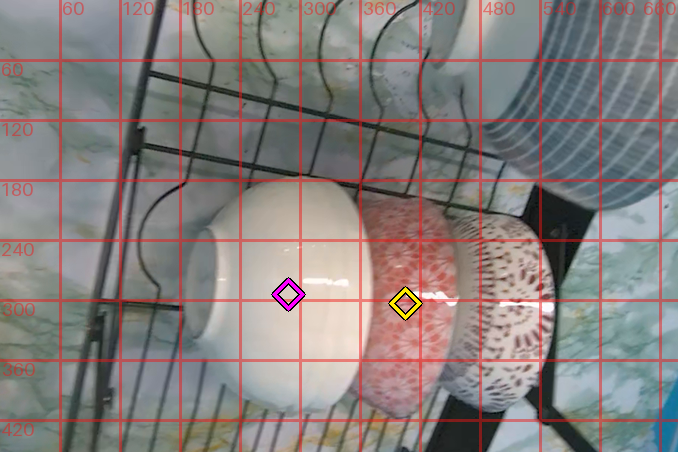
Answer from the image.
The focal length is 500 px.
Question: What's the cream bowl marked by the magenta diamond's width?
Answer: 3.7 inches

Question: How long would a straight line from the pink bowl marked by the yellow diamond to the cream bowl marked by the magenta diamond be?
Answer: 2.4 inches

